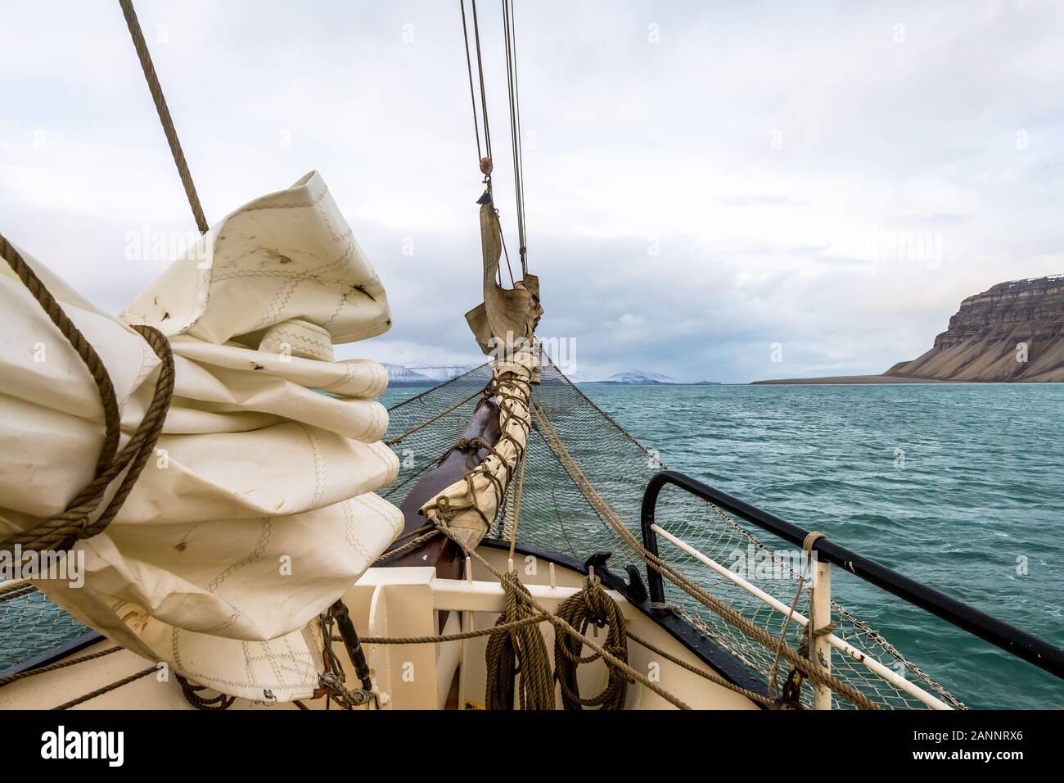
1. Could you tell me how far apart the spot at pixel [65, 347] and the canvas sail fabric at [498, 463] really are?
Roughly 3.13 m in a straight line.
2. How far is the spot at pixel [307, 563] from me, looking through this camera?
1.56 m or so.
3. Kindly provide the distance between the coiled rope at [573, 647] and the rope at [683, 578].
Looks like 0.63 m.
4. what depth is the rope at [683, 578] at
2.44 m, roughly.
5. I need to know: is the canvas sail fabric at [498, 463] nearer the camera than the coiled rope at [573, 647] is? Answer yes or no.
No
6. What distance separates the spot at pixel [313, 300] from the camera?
It's 1.63 m away.
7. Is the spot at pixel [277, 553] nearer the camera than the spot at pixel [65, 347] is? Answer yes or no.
No
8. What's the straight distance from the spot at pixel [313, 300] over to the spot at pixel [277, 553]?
Roughly 0.63 m in a straight line.
